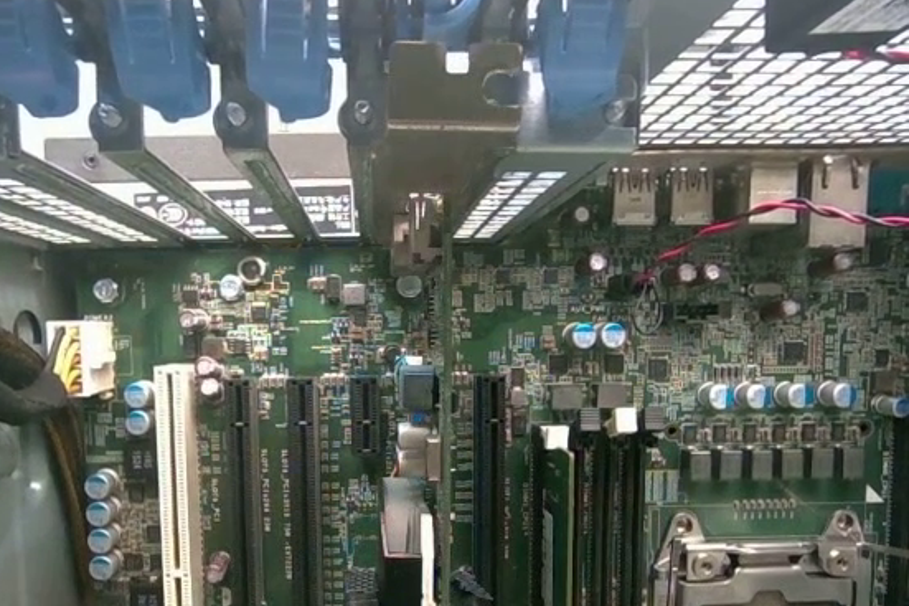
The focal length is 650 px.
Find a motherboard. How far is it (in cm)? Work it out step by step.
Position in the image: (647, 446)
Edges: (94, 399), (889, 482)
Apparent size = √((889 - 94)² + (482 - 399)²) = 799 px
True size ≈ 27.3 cm
Distance = focal length × true size / apparent size = 650 × 27.3 / 799 = 22.2 cm
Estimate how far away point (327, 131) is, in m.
0.10
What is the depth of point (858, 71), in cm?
12.6
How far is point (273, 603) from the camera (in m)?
0.22
